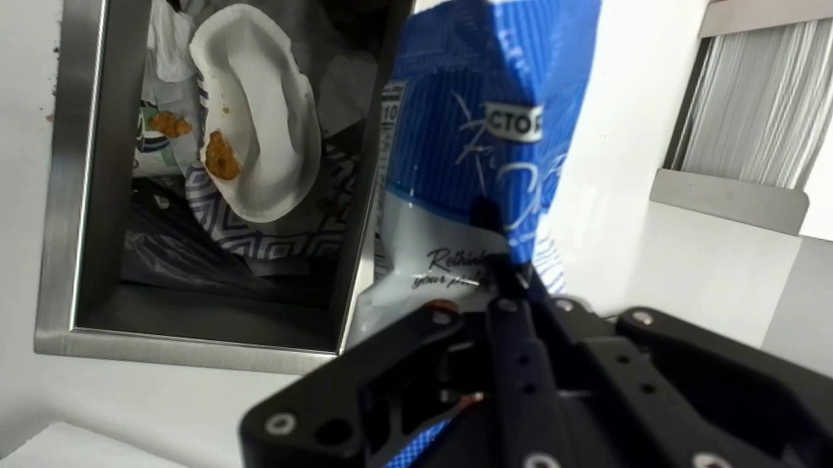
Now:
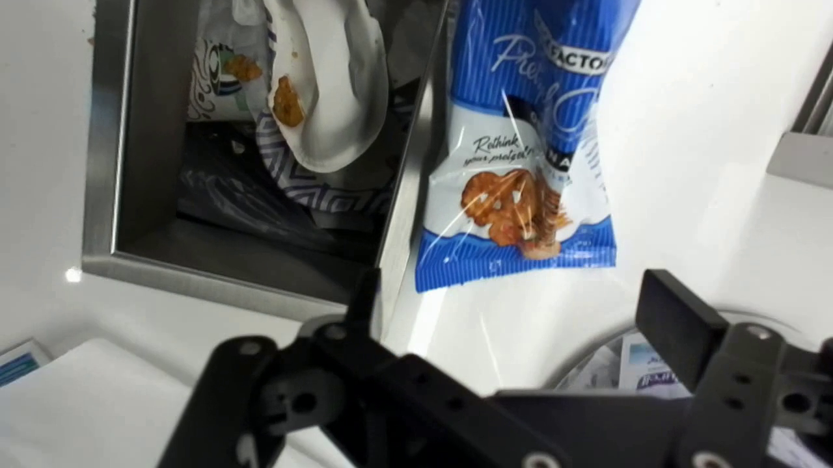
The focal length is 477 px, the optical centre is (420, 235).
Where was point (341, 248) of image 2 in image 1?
[281, 293]
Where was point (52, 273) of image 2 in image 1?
[0, 359]
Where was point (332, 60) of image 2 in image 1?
[272, 117]
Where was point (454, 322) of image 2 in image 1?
hidden
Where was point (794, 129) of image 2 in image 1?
[664, 166]
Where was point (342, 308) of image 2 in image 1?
[318, 353]
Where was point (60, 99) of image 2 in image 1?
[12, 177]
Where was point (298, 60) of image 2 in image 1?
[229, 115]
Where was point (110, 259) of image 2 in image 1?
[68, 336]
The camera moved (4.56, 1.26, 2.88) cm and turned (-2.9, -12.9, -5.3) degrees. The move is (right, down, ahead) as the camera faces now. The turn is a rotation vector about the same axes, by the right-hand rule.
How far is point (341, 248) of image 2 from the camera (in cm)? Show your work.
Match in image 1: (281, 293)
Lens distortion: small
Without the rotation = (281, 293) rotated by (2.9, 12.9, 5.3) degrees = (389, 259)
Parallax in x = 389 - 341 = 48 px
Pixels from centre = 389 - 420 = -31 px
Depth = (focal length * move right - pixels from centre * move ahead) / parallax = (477 * 4.56 - (-31) * 2.88) / 48 = (2175.12 - (-89.28)) / 48 = 2264.4 / 48 = 47.2 cm
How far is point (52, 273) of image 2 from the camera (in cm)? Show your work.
Match in image 1: (0, 359)
Lens distortion: small
Without the rotation = (0, 359) rotated by (2.9, 12.9, 5.3) degrees = (157, 289)
Parallax in x = 157 - 52 = 105 px
Pixels from centre = 157 - 420 = -263 px
Depth = (focal length * move right - pixels from centre * move ahead) / parallax = (477 * 4.56 - (-263) * 2.88) / 105 = (2175.12 - (-757.44)) / 105 = 2932.56 / 105 = 27.9 cm
